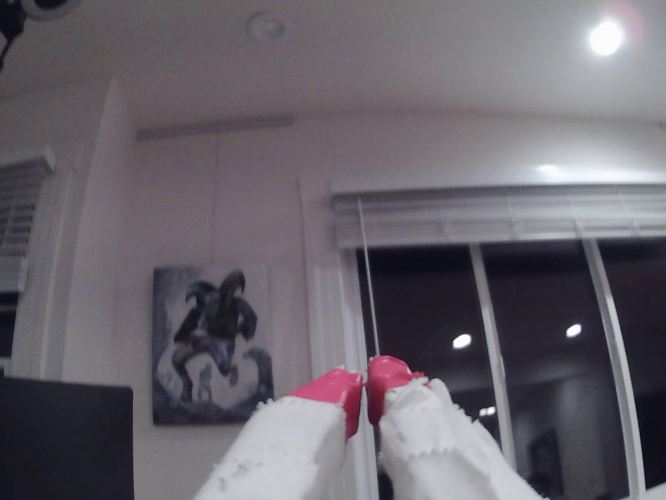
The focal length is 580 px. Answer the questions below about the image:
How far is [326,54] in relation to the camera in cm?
176.4

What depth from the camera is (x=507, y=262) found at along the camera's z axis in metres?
1.922

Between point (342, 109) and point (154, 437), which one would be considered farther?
point (342, 109)

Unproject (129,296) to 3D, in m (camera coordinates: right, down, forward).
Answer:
(-0.659, 0.148, 1.760)

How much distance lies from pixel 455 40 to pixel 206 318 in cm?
119.6

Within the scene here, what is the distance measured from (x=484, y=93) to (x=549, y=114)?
0.313m

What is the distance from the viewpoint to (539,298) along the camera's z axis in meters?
1.868

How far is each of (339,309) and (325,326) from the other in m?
0.069

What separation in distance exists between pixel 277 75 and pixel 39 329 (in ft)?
3.665

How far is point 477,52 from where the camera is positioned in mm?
1756

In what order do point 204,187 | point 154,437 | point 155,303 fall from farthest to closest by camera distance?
point 204,187 > point 155,303 > point 154,437

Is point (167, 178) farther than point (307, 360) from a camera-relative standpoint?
Yes

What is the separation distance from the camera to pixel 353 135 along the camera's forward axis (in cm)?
200.9

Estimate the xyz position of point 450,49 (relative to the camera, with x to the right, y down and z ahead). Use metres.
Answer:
(0.390, -0.664, 1.750)

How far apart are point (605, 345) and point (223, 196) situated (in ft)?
4.735

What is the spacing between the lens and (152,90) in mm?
1840

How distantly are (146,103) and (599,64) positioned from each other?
1658mm

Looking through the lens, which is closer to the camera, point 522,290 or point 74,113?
point 74,113

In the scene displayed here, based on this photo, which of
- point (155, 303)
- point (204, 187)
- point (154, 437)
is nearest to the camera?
point (154, 437)

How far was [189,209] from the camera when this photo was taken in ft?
6.206

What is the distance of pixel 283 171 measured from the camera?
1953mm

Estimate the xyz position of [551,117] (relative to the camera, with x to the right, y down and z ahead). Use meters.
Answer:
(0.863, -0.527, 2.049)

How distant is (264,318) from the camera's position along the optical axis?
1.732 metres
